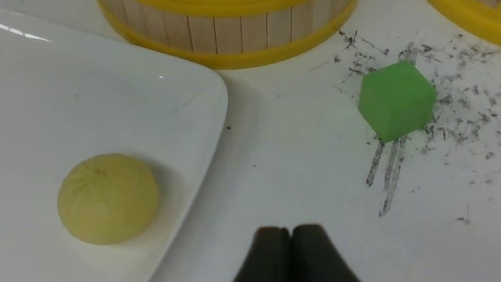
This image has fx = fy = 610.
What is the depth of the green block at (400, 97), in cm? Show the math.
True size: about 4.9 cm
Edge pixels: (362, 115), (431, 84)
Apparent size = sqrt((431 - 362)^2 + (115 - 84)^2) = 76 px
Distance from the camera = focal length * true size / apparent size = 610 * 4.9 / 76 = 39.3 cm
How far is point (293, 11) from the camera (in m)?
0.42
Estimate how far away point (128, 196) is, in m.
0.34
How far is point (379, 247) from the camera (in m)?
0.35
